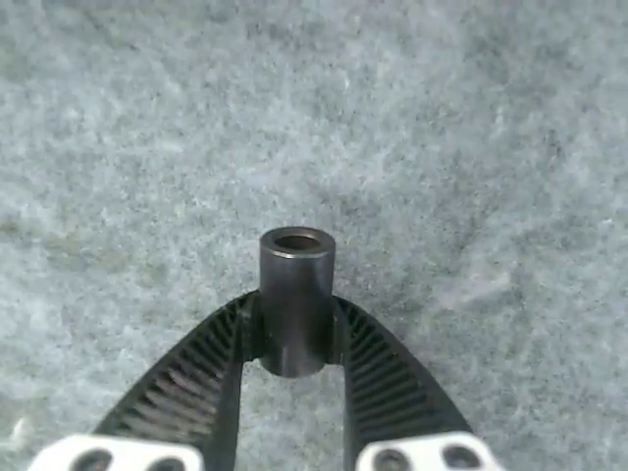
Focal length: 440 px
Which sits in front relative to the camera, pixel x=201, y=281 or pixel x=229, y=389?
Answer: pixel x=229, y=389
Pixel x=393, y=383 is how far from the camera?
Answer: 9.5 centimeters
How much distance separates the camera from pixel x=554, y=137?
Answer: 14.0 centimeters
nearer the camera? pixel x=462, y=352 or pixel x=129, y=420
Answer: pixel x=129, y=420
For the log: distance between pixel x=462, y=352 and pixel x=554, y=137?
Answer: 7.5 centimeters
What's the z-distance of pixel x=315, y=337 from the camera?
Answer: 11.6 centimeters
